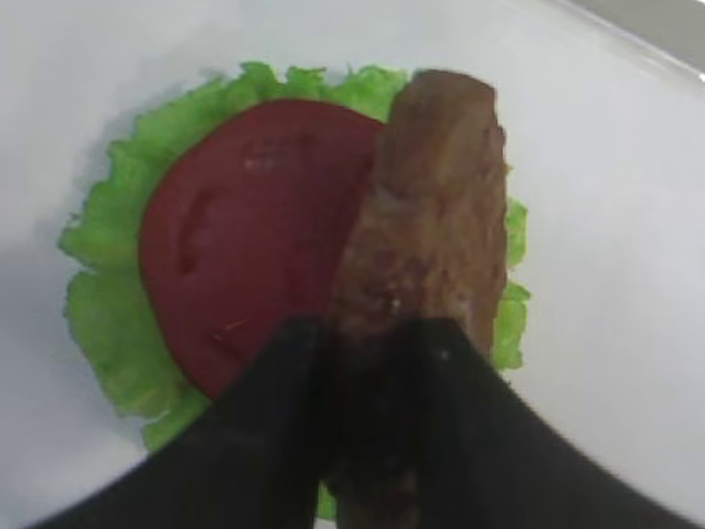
[INFO] the surface at x=312, y=476 or the surface at x=120, y=234 in front: the surface at x=312, y=476
[INFO] the surface at x=120, y=234–the patty seen at x=422, y=239 distance: 0.11 m
[INFO] the patty seen at x=422, y=239 behind the surface at x=516, y=528 (depth): 0.05 m
[INFO] the surface at x=163, y=252 camera range: 0.20 m
[INFO] the surface at x=320, y=32 depth value: 0.23 m
[INFO] which nearer the surface at x=304, y=393 vs the surface at x=500, y=475: the surface at x=500, y=475
